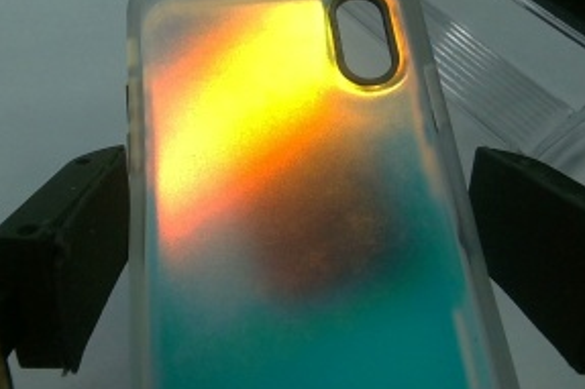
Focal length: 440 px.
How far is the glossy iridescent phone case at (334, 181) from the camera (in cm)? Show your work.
Physical span ≈ 6.5 cm
Edges: (131, 184), (461, 180)
Apparent span = √((461 − 131)² + (184 − 180)²) = 330 px
Distance = focal length × physical span / apparent span = 440 × 6.5 / 330 = 8.7 cm
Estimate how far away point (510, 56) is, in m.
0.34
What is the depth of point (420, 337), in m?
0.08
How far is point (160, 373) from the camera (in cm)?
7.7
